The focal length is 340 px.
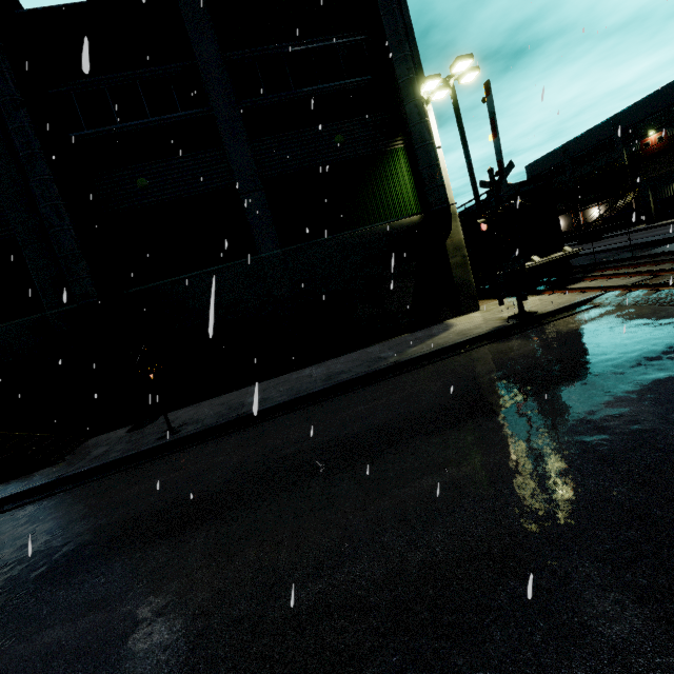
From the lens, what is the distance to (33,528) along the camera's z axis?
712cm

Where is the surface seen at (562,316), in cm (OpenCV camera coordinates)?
(748, -68, 1116)

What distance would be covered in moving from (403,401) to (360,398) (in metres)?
1.49

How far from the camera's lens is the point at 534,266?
14977 mm

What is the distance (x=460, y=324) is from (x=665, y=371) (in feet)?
25.9

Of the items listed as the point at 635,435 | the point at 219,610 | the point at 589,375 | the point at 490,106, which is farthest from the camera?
the point at 490,106

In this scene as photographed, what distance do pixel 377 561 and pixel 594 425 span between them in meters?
3.74

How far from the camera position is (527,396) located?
646 centimetres

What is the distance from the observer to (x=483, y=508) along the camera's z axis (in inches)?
157

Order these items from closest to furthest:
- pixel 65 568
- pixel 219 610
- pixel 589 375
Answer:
pixel 219 610 < pixel 65 568 < pixel 589 375

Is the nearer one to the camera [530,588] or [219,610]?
[530,588]

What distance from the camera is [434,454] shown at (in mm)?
5430

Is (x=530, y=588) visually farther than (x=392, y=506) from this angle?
No

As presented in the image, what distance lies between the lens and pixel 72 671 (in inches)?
136

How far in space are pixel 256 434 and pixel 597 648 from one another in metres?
7.53

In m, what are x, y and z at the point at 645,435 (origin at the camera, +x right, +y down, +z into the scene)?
(4.04, 1.29, 4.42)

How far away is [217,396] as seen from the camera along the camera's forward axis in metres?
13.8

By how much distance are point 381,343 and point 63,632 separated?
1226 cm

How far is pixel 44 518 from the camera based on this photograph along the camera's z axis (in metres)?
7.43

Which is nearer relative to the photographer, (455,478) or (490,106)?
(455,478)

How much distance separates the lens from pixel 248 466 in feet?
23.1

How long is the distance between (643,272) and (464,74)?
10552mm

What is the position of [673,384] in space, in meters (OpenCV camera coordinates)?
(5.38, 0.77, 5.39)
